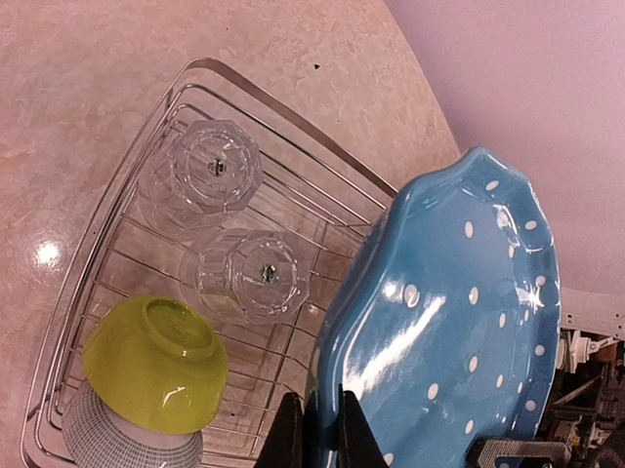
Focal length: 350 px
the surface at 218,442 z distance from camera (centimeters)	30.1
camera-nearest of the surface at 403,137 and the surface at 530,313	surface at 530,313
the surface at 182,234 / the surface at 530,313 distance (centimeters)	29.1
the surface at 323,276 or the surface at 272,253 farther away	surface at 323,276
